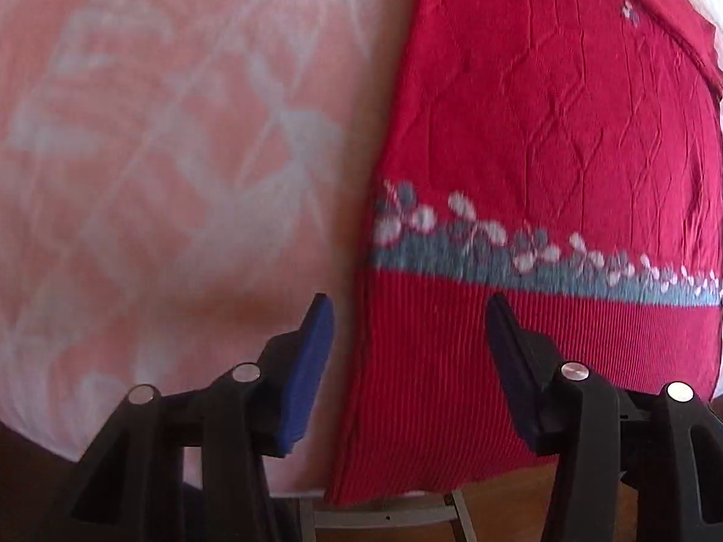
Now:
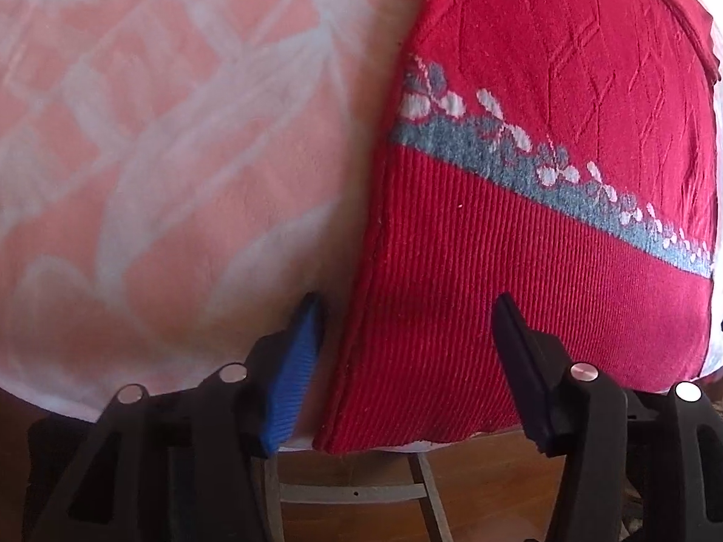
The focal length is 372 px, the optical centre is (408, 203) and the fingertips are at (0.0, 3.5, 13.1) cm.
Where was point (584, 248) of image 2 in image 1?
[566, 319]
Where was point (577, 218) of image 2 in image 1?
[557, 293]
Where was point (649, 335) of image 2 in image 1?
[646, 379]
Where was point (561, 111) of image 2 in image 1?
[540, 192]
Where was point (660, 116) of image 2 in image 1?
[656, 160]
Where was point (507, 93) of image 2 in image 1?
[480, 190]
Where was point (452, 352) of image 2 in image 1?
[436, 426]
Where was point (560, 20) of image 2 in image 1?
[539, 92]
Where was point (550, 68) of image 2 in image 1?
[528, 150]
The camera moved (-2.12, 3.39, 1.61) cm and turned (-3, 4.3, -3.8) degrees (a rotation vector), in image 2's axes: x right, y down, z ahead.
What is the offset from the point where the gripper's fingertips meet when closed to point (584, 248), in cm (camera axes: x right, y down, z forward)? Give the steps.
Match in image 1: (566, 319)
Lens distortion: large, but it has little effect on this depth
With the camera's turn undone = (566, 319) rotated by (3, -4.3, 3.8) degrees = (525, 304)
Disparity in x = 525 - 584 = -59 px
Pixels from centre = 525 - 408 = 117 px
Depth = (focal length × move right - pixels from centre × move ahead) / disparity = (372 × (-2.12) - 117 × 1.61) / (-59) = (-788.64 - 188.37) / (-59) = -977.01 / (-59) = 16.6 cm
Right of the camera ≈ 8.6 cm
Down from the camera ≈ 2.2 cm
From the fingertips = (right, down, depth) - fingertips = (8.6, 2.2, 16.6) - (0.0, 3.5, 13.1) = (8.6, -1.3, 3.5) cm
Would closing now pinch that exact spot? no
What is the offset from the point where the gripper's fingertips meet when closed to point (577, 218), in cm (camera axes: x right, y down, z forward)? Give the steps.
Match in image 1: (557, 293)
Lens distortion: too large to triangulate
Depth ≈ 16.8 cm
Right of the camera ≈ 8.2 cm
Down from the camera ≈ 0.7 cm
From the fingertips = (right, down, depth) - fingertips = (8.2, 0.7, 16.8) - (0.0, 3.5, 13.1) = (8.2, -2.8, 3.7) cm
Would closing now pinch that exact spot? no
